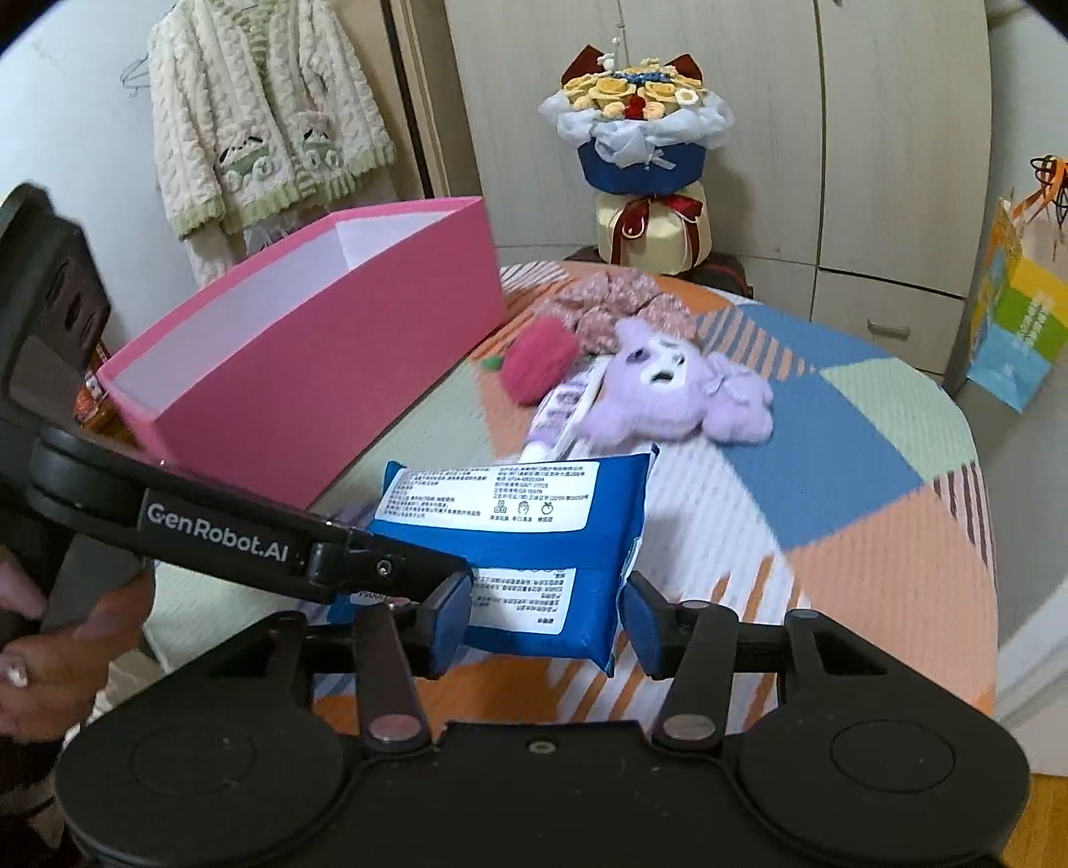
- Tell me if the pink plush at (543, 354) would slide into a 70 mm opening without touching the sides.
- Yes
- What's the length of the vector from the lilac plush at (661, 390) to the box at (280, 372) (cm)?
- 20.9 cm
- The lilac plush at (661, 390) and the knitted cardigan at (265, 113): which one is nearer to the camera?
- The lilac plush
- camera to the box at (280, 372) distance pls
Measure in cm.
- 24.3 cm
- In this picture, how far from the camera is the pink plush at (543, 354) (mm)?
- 308 mm
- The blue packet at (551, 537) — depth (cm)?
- 16.7 cm
